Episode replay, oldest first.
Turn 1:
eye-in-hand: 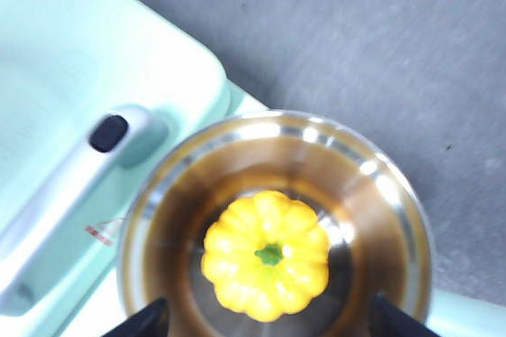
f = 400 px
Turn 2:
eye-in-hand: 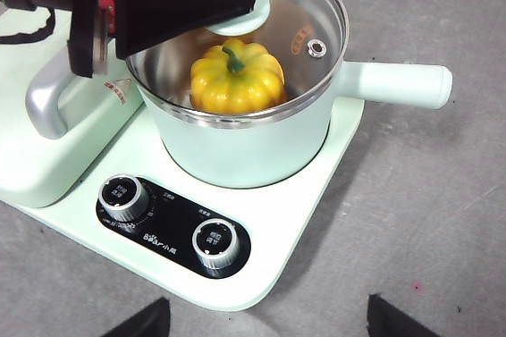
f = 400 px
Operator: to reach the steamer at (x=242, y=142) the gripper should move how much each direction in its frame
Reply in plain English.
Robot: Estimate: 1.8 cm to the left, 1.7 cm up and 17.2 cm forward.
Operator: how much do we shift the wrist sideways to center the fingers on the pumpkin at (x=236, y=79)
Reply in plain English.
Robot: 2.5 cm to the left to line up with the pumpkin at (x=236, y=79).
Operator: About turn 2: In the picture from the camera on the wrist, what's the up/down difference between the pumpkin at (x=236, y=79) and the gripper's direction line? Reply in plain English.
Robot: Nudge it 5.6 cm up.
